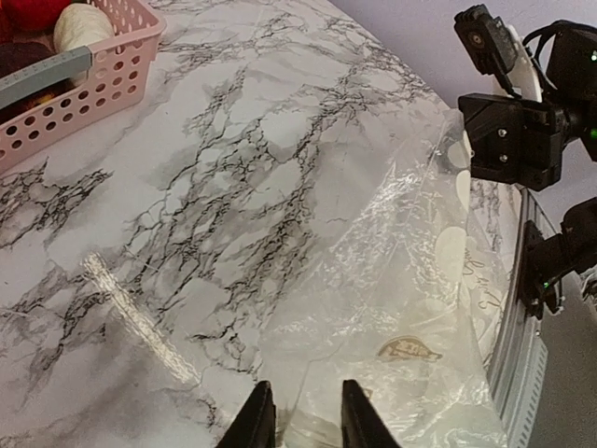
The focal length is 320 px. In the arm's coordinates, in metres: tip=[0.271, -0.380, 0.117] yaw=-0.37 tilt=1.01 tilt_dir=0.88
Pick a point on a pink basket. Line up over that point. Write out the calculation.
Pink basket: pixel (113, 88)
Going straight down, the gripper lands at: (232, 389)
Offset right in the image ≈ -0.127 m
Offset up in the image ≈ 0.193 m
Image right, in the arm's axes = (cos(yaw), sin(yaw)) = (cos(-0.37), sin(-0.37)) = (0.932, -0.362)
Image up, in the arm's axes = (-sin(yaw), cos(yaw)) = (0.362, 0.932)
Move = offset right × image right + offset up × image up = -0.127 × (0.932, -0.362) + 0.193 × (0.362, 0.932) = (-0.048, 0.226) m
Target = tip + move = (0.271, -0.380) + (-0.048, 0.226) = (0.223, -0.154) m
Distance to move = √((-0.048)² + 0.226²) = 0.231 m
Lined up before the move (within 0.02 m)? 0.231 ≥ 0.02, so no
